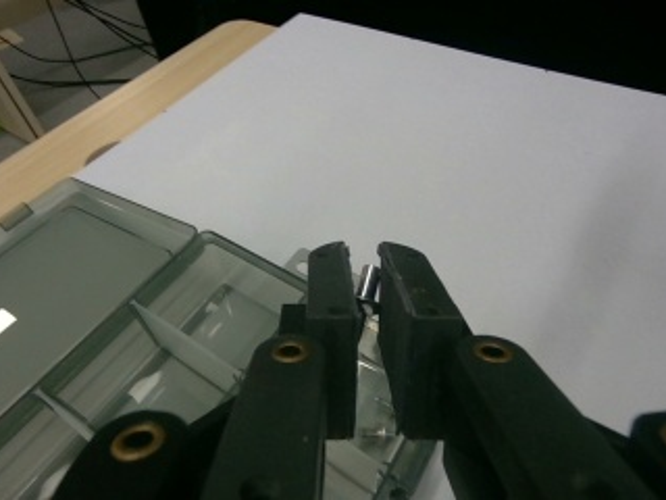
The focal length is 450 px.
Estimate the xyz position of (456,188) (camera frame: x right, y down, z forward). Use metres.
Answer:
(0.079, -0.039, 0.291)

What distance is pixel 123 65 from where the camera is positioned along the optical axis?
1.66 m

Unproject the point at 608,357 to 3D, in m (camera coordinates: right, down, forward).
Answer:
(0.131, 0.051, 0.215)

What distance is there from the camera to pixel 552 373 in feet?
0.69

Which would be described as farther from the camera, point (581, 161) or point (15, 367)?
point (581, 161)

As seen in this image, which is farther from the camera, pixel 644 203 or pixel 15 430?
pixel 644 203

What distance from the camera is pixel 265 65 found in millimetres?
395

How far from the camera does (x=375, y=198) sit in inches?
11.31

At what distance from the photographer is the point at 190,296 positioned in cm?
23.7

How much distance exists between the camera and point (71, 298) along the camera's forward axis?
0.24 metres

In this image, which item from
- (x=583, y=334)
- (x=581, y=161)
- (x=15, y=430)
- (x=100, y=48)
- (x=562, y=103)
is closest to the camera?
(x=15, y=430)

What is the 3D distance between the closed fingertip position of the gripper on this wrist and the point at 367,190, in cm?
18.5

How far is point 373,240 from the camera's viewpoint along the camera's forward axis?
0.872 feet

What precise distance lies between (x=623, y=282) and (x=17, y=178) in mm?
418

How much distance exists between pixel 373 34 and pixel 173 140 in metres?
0.22

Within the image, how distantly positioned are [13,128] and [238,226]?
4.961 ft

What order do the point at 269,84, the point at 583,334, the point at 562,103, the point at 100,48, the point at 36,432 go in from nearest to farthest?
the point at 36,432 → the point at 583,334 → the point at 562,103 → the point at 269,84 → the point at 100,48

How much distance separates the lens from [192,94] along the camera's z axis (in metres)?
0.37

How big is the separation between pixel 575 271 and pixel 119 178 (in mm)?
293

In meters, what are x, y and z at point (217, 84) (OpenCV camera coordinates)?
(-0.098, -0.140, 0.380)

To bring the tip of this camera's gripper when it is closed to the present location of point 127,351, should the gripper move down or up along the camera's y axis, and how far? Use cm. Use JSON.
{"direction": "down", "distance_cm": 4.2}

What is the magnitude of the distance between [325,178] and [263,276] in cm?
11.1

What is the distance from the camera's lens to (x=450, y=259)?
255 mm

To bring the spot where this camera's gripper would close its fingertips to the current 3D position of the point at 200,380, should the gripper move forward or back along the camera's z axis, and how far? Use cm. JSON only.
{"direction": "forward", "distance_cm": 9.9}

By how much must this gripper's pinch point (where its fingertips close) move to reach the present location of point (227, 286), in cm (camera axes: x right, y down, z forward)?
(-6.5, 1.2, 13.0)

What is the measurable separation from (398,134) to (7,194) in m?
0.29

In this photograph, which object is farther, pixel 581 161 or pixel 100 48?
pixel 100 48
